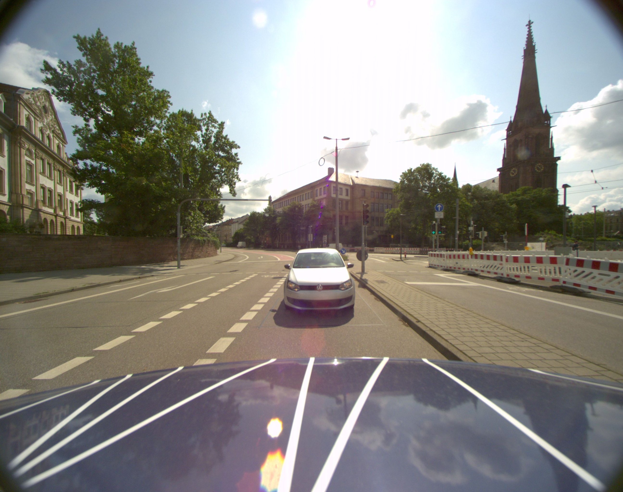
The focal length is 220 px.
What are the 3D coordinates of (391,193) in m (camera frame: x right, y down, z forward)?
(25.63, -17.86, 71.06)

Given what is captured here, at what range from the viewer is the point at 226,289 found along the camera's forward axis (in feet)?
28.4

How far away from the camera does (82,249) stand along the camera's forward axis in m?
14.8

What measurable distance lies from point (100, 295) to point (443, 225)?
5345 centimetres

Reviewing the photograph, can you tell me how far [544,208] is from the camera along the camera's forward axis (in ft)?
196

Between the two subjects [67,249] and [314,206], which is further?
[314,206]

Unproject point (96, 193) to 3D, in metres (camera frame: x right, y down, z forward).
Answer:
(-16.99, -4.31, 17.18)

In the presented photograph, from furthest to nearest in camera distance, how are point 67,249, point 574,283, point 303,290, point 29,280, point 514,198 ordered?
point 514,198
point 67,249
point 29,280
point 574,283
point 303,290

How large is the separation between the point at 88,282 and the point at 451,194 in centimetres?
5466

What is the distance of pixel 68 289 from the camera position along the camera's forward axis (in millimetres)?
8868

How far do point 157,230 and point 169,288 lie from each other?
37.1ft

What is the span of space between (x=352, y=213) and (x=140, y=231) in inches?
2222

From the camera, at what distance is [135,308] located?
20.2ft

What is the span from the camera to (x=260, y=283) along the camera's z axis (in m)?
9.88

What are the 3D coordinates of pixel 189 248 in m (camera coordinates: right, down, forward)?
(-13.42, 0.03, 23.79)

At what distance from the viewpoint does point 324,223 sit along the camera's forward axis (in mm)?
53888

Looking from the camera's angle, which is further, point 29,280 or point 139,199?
point 139,199

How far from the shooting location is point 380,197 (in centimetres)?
7783

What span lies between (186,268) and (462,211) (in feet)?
170

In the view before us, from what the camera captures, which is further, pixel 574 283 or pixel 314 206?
pixel 314 206

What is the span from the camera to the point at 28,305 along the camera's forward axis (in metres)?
7.00

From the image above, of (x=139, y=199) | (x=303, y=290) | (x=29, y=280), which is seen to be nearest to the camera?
(x=303, y=290)

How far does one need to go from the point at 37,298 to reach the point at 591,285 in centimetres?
2124
